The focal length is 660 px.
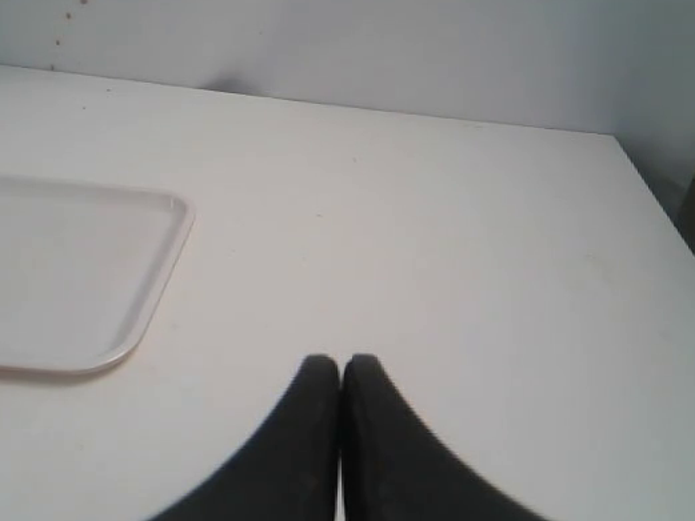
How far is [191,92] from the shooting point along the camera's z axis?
698 mm

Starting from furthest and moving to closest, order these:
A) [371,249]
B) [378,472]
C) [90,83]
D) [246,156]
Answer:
[90,83] > [246,156] > [371,249] > [378,472]

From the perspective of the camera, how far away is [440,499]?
7.1 centimetres

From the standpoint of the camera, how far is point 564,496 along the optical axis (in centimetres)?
32.3

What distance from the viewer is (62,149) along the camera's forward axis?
1.838ft

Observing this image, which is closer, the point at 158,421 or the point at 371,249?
the point at 158,421

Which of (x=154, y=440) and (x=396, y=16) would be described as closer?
(x=154, y=440)

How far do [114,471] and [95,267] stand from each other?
163mm

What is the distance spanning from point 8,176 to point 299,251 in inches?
9.32

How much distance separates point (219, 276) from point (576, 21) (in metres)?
0.443

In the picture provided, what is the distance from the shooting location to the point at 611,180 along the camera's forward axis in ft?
2.040

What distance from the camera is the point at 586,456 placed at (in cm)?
34.4

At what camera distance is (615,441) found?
35.5cm

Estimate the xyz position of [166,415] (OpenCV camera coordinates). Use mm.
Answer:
(-93, 79, 336)

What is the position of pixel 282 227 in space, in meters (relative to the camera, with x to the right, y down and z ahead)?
(-0.050, -0.025, 0.496)

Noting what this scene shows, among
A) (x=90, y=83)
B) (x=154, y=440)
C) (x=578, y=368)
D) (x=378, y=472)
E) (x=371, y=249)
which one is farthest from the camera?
(x=90, y=83)

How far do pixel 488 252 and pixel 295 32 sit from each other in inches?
12.91

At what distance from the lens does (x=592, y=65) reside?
26.38 inches

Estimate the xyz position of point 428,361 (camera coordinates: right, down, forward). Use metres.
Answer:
(0.048, 0.060, 0.390)

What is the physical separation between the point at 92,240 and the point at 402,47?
1.246ft

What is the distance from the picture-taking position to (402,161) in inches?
24.06

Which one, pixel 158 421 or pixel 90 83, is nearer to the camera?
pixel 158 421

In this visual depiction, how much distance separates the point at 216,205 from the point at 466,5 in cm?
32.7
